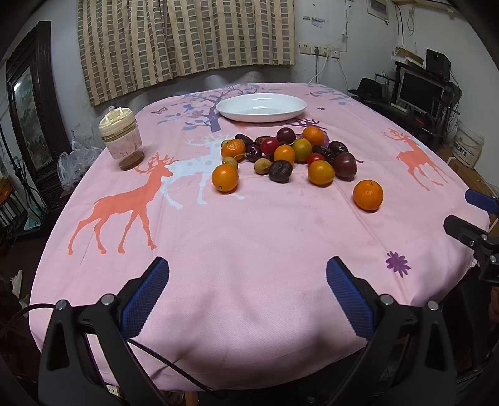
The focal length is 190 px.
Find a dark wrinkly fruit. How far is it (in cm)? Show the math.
Pixel: (279, 171)
Endpoints: (275, 182), (284, 160)
Apparent span = √((284 - 275)² + (182 - 160)²) = 24 px
Physical span ≈ 3.5 cm
Depth = focal length × physical span / apparent span = 190 × 3.5 / 24 = 27.7 cm
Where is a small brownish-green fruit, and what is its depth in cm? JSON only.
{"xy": [262, 165], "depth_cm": 28.3}
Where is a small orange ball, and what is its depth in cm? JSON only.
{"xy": [368, 192], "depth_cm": 20.9}
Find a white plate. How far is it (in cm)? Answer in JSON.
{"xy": [259, 107], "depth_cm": 53.6}
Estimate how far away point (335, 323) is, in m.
0.128
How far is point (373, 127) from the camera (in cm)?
41.2
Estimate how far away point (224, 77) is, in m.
1.070
